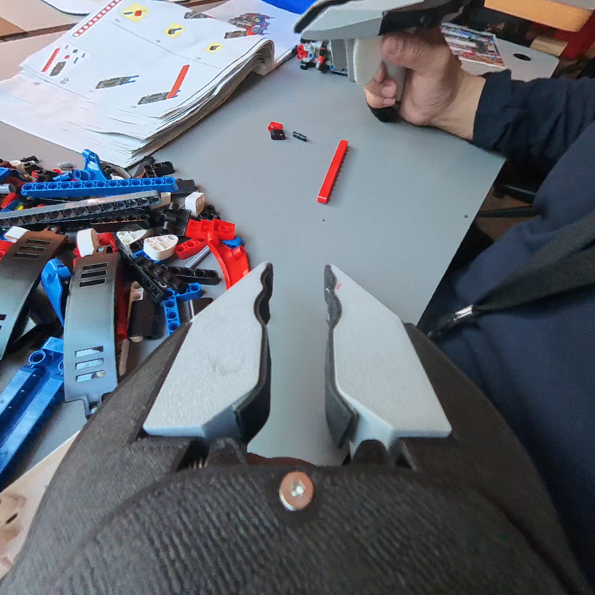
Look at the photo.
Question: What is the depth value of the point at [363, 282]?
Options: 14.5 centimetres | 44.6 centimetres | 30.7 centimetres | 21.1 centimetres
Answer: 21.1 centimetres

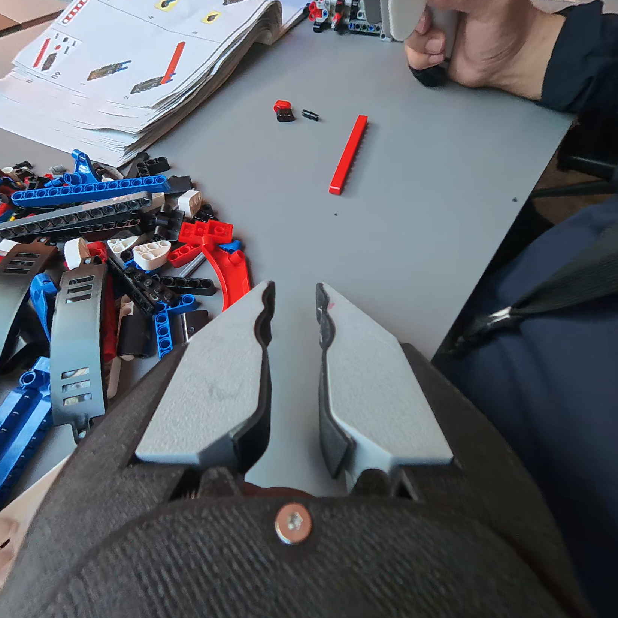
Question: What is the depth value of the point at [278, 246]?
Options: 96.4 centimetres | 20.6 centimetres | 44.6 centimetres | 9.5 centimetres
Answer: 20.6 centimetres

